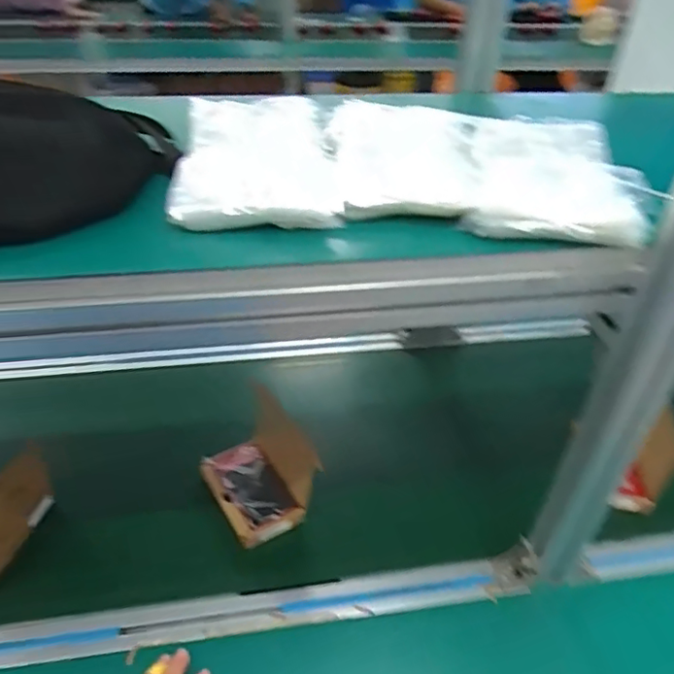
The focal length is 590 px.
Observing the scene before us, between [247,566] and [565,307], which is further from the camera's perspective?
[565,307]

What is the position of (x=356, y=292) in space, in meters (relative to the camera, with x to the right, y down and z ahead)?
(0.014, -0.032, 0.421)

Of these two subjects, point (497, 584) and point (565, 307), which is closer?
point (497, 584)

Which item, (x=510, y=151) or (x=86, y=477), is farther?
(x=86, y=477)

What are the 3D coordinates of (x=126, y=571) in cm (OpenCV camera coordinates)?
(-24.3, 27.1, 67.6)

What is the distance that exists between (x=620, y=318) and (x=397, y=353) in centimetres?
55.8

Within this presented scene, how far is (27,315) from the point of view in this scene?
0.386 metres

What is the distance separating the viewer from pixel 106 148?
0.449 metres

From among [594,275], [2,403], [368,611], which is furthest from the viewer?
[2,403]

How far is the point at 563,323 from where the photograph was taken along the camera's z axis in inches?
40.99

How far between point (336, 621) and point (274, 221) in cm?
44.4

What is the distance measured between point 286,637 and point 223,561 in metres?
0.113

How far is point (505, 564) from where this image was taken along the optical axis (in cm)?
68.1

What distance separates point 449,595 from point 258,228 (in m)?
0.472

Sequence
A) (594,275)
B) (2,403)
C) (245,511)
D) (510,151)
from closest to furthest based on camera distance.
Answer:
(594,275), (510,151), (245,511), (2,403)

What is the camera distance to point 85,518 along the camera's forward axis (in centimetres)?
73.2

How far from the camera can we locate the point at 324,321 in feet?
1.431

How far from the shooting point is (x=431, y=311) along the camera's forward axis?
0.451 meters

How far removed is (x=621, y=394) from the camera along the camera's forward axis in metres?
0.487

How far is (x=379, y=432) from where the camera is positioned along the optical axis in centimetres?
85.8

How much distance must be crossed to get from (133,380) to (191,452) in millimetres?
200

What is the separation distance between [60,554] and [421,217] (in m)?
0.583

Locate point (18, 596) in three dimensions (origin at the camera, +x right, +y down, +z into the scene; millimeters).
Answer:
(-357, 291, 656)
